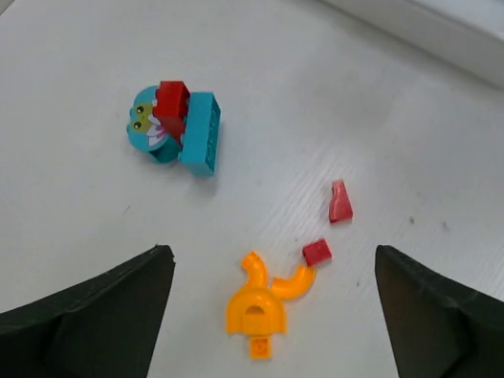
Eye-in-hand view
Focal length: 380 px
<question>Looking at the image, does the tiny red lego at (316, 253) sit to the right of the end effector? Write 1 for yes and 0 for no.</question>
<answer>1</answer>
